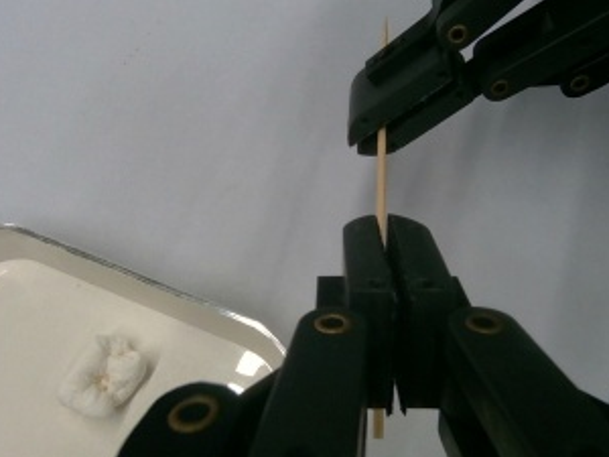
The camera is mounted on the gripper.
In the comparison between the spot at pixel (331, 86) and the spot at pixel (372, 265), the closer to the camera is the spot at pixel (372, 265).
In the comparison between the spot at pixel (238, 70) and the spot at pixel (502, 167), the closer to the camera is the spot at pixel (502, 167).
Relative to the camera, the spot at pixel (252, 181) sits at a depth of 18.7 cm.
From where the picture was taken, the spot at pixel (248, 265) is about 17.5 cm away.
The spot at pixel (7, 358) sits 16.7 cm from the camera.
